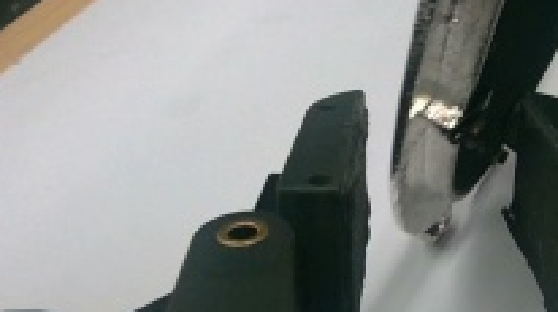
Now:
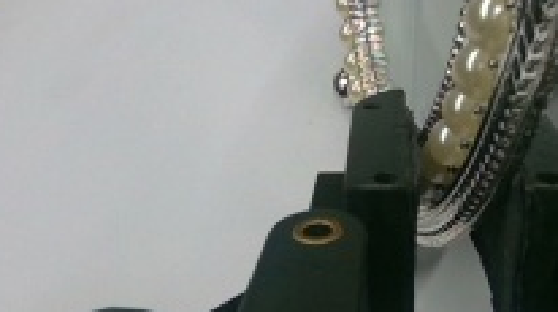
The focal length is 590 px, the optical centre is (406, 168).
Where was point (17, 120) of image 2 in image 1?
[134, 131]
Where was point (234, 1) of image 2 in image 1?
[333, 44]
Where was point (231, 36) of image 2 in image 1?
[334, 71]
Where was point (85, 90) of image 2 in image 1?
[199, 109]
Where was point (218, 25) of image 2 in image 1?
[320, 62]
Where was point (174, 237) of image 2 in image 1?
hidden
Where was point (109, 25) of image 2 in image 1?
[215, 58]
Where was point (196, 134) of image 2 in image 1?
hidden
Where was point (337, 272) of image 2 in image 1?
on the gripper
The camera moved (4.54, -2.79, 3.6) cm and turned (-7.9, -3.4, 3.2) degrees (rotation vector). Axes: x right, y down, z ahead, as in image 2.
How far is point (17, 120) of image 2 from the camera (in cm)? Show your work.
Match in image 1: (134, 131)
Lens distortion: small
With the camera's turn undone = (134, 131) rotated by (7.9, 3.4, -3.2) degrees = (167, 64)
Shift in x = 167 - 17 = 150 px
Pixels from centre = 167 - 406 = -239 px
Depth = (focal length * move right - pixels from centre * move ahead) / shift = (590 * 4.54 - (-239) * 3.6) / 150 = (2678.6 - (-860.4)) / 150 = 3539 / 150 = 23.6 cm
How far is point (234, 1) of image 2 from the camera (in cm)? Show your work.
Match in image 1: (333, 44)
Lens distortion: small
With the camera's turn undone = (333, 44) rotated by (7.9, 3.4, -3.2) degrees = (357, -39)
Shift in x = 357 - 234 = 123 px
Pixels from centre = 357 - 406 = -49 px
Depth = (focal length * move right - pixels from centre * move ahead) / shift = (590 * 4.54 - (-49) * 3.6) / 123 = (2678.6 - (-176.4)) / 123 = 2855 / 123 = 23.2 cm
